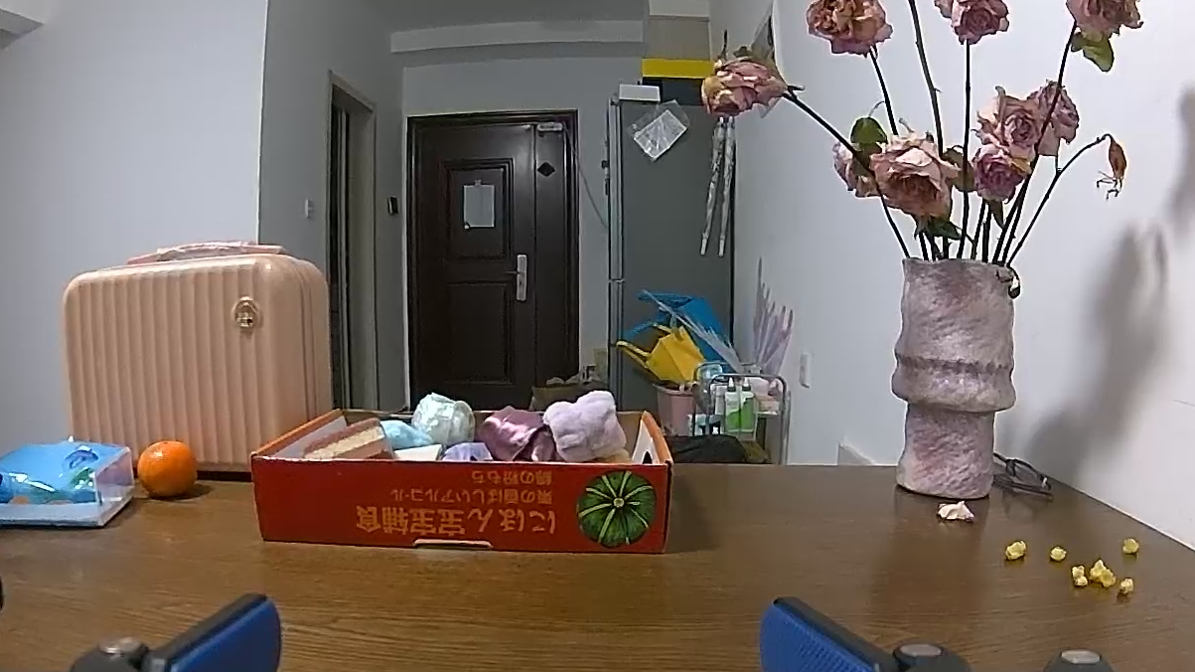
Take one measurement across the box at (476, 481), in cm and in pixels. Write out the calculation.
True size ≈ 31.9 cm
Endpoints: (252, 480), (668, 483)
Apparent size = √((668 − 252)² + (483 − 480)²) = 416 px
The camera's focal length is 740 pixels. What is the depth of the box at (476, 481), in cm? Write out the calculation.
Depth = focal length × true size ÷ apparent size = 740 × 31.9 ÷ 416 = 56.7 cm
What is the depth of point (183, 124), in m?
2.744
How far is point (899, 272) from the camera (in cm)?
126.9
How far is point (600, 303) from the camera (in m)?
4.900
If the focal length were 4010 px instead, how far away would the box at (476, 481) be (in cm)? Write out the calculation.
Depth = focal length × true size ÷ apparent size = 4010 × 31.9 ÷ 416 = 307.5 cm
